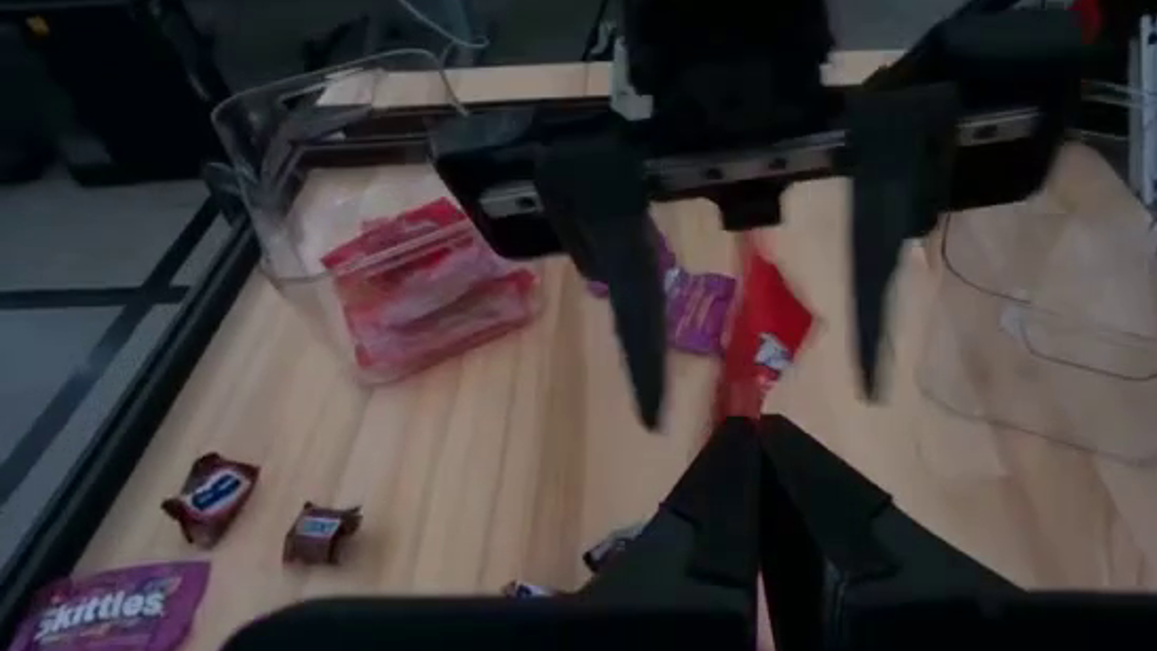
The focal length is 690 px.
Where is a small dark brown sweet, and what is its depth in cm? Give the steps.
Position in the image: (326, 525)
Edges: (318, 563), (325, 508)
Span in the image = sqrt((325 - 318)^2 + (563 - 508)^2) = 55 px
True span ≈ 2.8 cm
Depth = focal length * true span / span in the image = 690 * 2.8 / 55 = 35.1 cm
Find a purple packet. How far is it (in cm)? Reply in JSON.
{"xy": [110, 620], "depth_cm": 33.7}
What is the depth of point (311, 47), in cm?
249.4
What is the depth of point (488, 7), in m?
2.758
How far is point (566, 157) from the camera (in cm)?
19.0
